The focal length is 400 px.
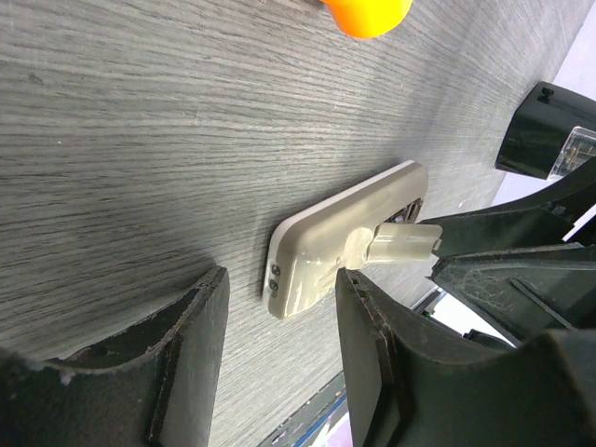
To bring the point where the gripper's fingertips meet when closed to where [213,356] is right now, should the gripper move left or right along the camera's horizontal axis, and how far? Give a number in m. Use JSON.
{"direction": "left", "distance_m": 0.020}

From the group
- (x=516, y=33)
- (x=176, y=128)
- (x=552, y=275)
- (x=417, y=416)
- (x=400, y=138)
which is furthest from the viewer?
(x=516, y=33)

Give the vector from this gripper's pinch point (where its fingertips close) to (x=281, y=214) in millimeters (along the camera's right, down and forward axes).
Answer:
(-2, -22, 17)

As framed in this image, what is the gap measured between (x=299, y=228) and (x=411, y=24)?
0.108 meters

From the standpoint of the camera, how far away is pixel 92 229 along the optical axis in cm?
9.9

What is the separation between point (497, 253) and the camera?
0.651 ft

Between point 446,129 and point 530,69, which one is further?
point 530,69

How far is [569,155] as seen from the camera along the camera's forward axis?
1.599 ft

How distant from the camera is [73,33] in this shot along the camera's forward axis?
76 millimetres

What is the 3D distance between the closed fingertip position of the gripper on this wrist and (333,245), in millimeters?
31

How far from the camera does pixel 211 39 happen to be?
101 mm

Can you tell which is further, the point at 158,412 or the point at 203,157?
the point at 203,157

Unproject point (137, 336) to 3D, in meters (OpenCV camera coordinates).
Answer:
(-0.033, 0.023, 0.083)

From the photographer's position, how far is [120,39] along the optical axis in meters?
0.084

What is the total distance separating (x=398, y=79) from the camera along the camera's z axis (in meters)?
0.197

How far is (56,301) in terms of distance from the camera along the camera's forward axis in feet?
0.326

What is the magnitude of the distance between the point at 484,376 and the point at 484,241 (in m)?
0.213

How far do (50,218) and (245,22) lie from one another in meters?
0.069

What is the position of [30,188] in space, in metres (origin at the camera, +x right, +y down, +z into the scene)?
(-0.056, -0.007, 0.082)

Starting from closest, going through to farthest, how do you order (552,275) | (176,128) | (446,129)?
(176,128) → (552,275) → (446,129)

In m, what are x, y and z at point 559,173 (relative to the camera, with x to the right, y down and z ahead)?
(0.332, -0.063, 0.509)

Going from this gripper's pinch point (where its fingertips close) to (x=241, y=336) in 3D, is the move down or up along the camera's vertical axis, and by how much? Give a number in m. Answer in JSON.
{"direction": "down", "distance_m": 0.034}

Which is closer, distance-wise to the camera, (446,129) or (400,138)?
(400,138)

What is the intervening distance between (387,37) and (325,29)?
0.047 meters

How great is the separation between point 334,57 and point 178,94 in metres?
0.069

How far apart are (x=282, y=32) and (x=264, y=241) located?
0.080 m

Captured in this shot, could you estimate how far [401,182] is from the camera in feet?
0.707
